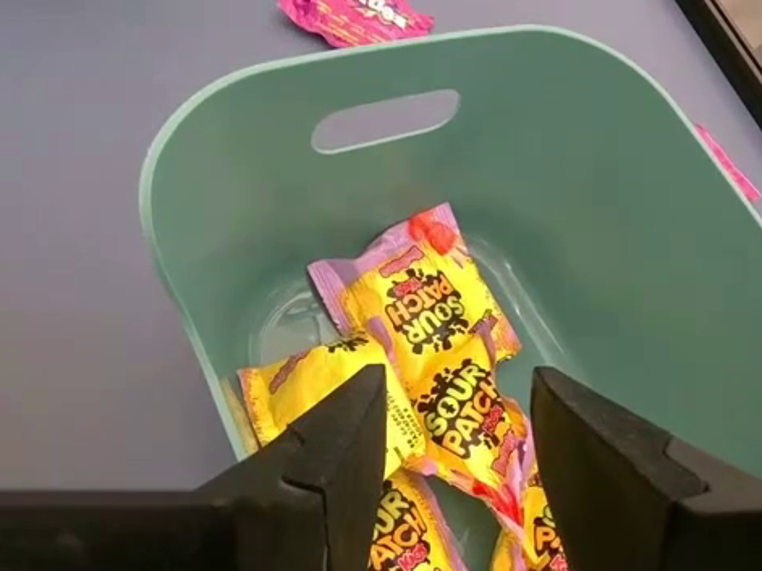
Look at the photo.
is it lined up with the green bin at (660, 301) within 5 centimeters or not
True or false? false
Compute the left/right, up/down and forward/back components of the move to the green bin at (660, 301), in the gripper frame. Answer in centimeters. right 9.4, then down 2.6, then forward 11.1
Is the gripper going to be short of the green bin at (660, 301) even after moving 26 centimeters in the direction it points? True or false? false
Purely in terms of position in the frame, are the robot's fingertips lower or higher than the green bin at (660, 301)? lower
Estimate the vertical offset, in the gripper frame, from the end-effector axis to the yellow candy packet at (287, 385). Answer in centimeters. down 5.3
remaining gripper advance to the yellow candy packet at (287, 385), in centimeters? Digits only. 8.7
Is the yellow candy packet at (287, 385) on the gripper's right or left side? left
